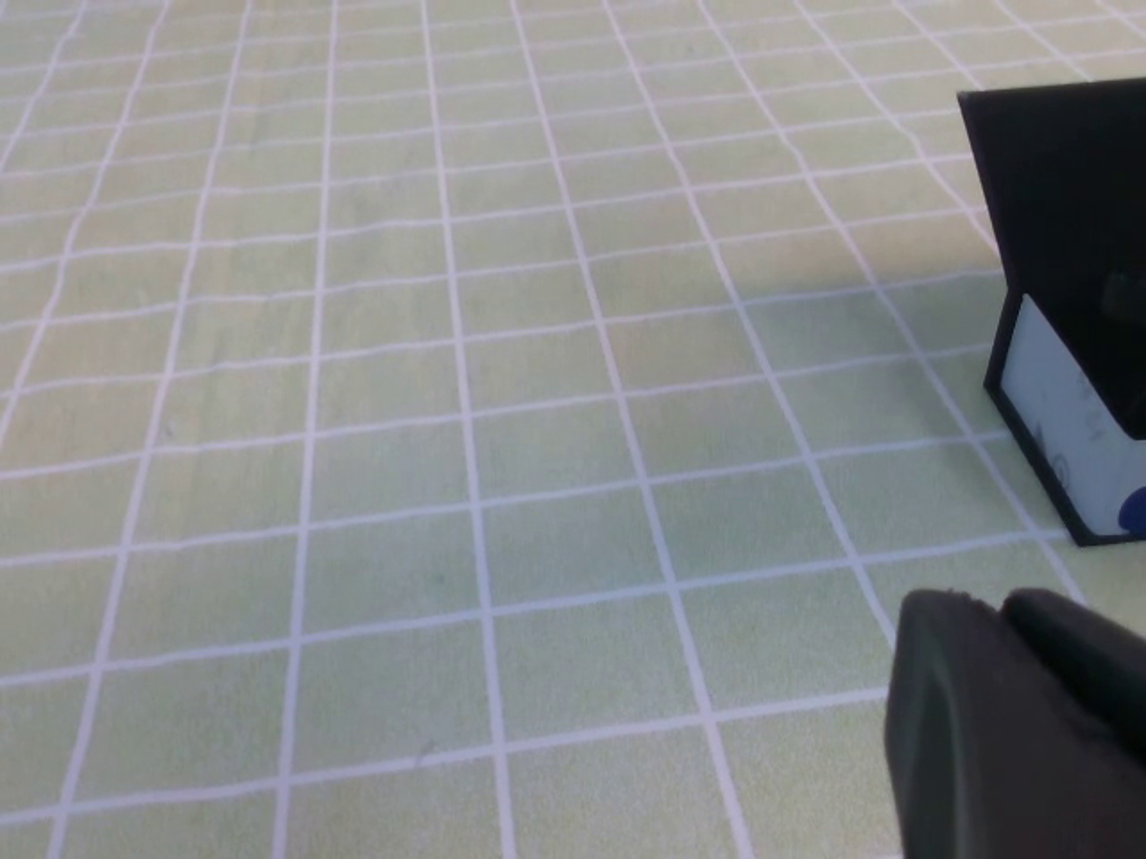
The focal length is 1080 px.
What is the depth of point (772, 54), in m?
0.512
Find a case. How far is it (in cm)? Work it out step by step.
Position in the image: (1071, 233)
Opposite edges: (1051, 87), (1088, 545)
Size in pixels = √((1088 − 1051)² + (545 − 87)²) = 459 px
Real size ≈ 11.7 cm
Depth = focal length × real size ÷ size in pixels = 1080 × 11.7 ÷ 459 = 27.5 cm
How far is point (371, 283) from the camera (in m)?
0.394
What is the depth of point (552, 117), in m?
0.481
